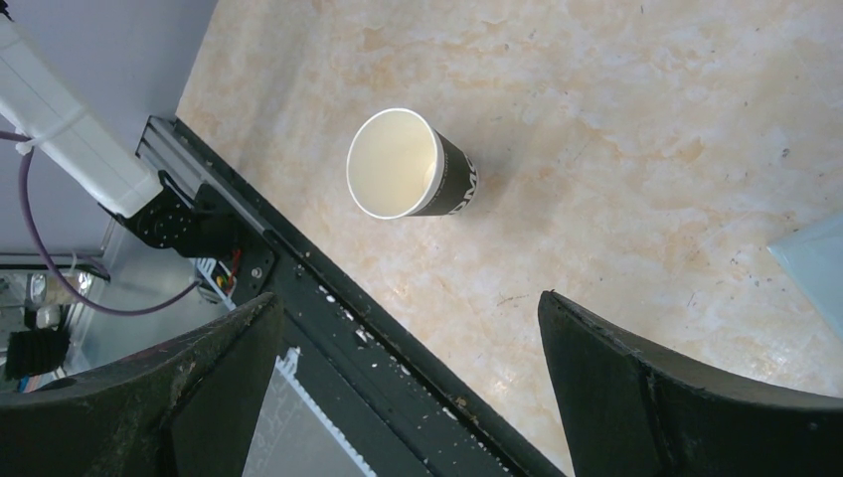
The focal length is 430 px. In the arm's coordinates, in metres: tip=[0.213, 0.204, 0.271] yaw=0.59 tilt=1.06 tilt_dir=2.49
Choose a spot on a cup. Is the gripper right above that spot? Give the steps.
Cup: pixel (411, 173)
Where the gripper would land: (563, 292)
Gap right in the picture ≈ -0.135 m
Gap up in the picture ≈ 0.115 m
Picture right, in the arm's axes = (cos(yaw), sin(yaw)) = (cos(0.59), sin(0.59)) = (0.831, 0.556)
Picture up, in the arm's axes = (-sin(yaw), cos(yaw)) = (-0.556, 0.831)
Move = gap right · picture right + gap up · picture up = -0.135 · (0.831, 0.556) + 0.115 · (-0.556, 0.831) = (-0.176, 0.021) m
Goal = tip + move = (0.213, 0.204) + (-0.176, 0.021) = (0.037, 0.225) m
Distance to move = √((-0.176)² + 0.021²) = 0.177 m
Lined up (within 0.02 m)? 0.177 ≥ 0.02, so no
